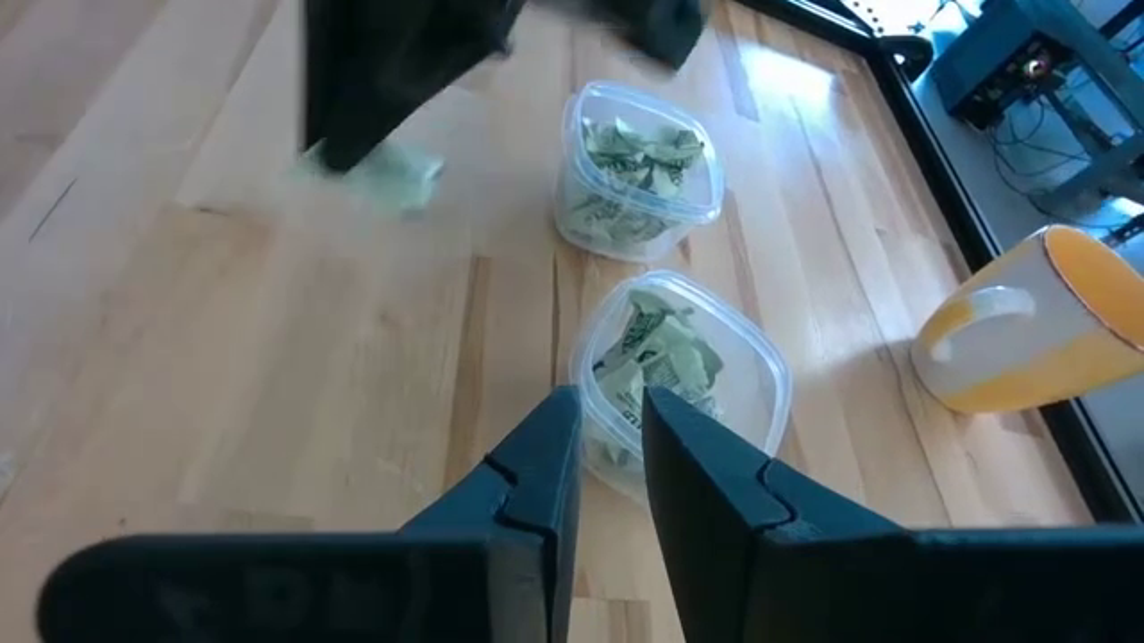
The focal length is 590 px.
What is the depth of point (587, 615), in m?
0.222
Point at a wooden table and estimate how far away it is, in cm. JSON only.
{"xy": [217, 393], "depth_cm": 21.5}
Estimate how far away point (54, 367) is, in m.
0.201
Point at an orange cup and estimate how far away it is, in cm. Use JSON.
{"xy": [1050, 331], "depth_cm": 29.5}
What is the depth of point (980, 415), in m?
0.377
